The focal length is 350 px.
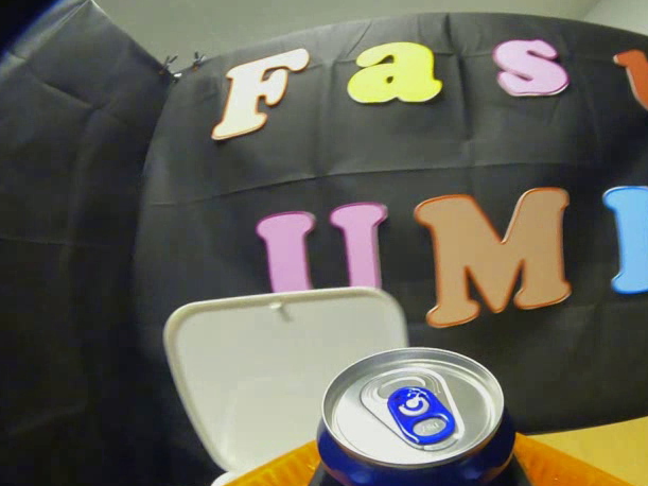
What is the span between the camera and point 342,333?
227mm

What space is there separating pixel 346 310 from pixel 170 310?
2.479 feet

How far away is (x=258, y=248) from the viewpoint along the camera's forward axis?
2.547 ft

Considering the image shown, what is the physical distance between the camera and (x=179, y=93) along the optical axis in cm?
92.6

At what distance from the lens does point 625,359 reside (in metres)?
0.479

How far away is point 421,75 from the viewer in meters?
0.688

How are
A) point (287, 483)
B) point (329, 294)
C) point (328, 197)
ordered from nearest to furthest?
point (287, 483), point (329, 294), point (328, 197)

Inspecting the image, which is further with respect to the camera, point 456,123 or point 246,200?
point 246,200

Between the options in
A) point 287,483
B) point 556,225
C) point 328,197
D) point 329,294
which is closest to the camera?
point 287,483

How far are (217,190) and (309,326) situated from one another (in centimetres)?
69.0

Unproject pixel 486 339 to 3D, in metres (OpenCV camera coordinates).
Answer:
(0.328, 0.226, 0.604)

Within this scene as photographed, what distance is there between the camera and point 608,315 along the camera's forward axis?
51.0 cm

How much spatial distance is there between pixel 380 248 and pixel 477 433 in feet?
2.005

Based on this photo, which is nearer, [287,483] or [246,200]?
[287,483]

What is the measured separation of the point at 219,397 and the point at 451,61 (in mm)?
855

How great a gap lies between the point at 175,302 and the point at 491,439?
0.882 metres

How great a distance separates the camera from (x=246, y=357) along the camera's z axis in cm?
22.4

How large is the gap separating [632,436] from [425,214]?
2.288 ft

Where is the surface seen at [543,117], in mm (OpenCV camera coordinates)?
(455, -338, 579)

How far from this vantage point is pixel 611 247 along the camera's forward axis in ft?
1.692

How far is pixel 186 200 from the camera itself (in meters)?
0.854

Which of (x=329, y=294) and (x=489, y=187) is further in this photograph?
(x=489, y=187)

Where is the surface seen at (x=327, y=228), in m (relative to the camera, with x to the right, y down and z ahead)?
(0.006, -0.035, 0.718)
